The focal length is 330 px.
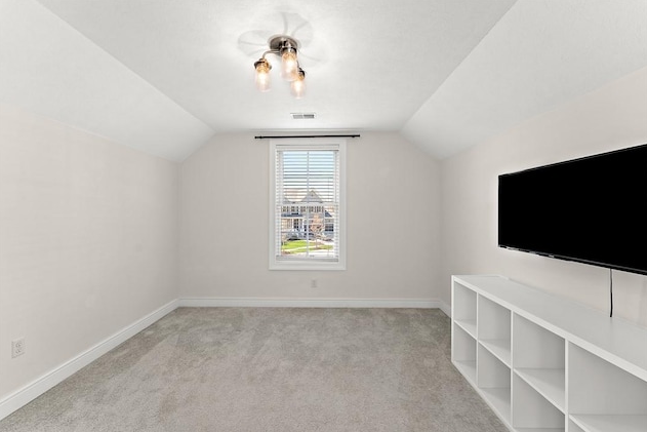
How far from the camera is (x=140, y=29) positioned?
79.6 inches

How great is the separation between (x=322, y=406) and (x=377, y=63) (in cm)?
254

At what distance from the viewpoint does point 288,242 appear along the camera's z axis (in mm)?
4812

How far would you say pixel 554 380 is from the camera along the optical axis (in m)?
1.86

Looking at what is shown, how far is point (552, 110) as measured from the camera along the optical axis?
241 centimetres

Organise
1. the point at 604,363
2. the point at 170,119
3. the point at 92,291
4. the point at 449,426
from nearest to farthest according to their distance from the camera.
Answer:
the point at 604,363 → the point at 449,426 → the point at 92,291 → the point at 170,119

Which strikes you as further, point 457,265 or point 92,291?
point 457,265

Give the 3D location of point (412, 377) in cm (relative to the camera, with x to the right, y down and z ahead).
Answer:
(73, 131, 267)

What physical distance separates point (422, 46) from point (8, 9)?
239cm

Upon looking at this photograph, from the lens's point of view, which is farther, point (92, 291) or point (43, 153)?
point (92, 291)

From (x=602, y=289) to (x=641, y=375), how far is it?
884mm

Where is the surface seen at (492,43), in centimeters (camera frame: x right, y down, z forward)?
(109, -111, 212)

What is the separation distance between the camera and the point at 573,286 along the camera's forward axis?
7.10 feet

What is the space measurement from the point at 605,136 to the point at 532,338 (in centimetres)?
127

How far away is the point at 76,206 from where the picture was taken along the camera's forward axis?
2821 mm

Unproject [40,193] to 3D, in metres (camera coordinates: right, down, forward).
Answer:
(-2.12, -0.17, 2.45)

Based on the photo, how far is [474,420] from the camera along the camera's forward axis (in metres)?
2.11

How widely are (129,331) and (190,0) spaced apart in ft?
10.8

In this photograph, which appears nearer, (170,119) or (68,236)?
(68,236)

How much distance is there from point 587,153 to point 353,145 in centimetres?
292

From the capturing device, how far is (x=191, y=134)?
4216 millimetres

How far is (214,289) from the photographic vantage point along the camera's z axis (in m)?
4.70

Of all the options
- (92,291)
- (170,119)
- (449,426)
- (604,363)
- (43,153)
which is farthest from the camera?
(170,119)
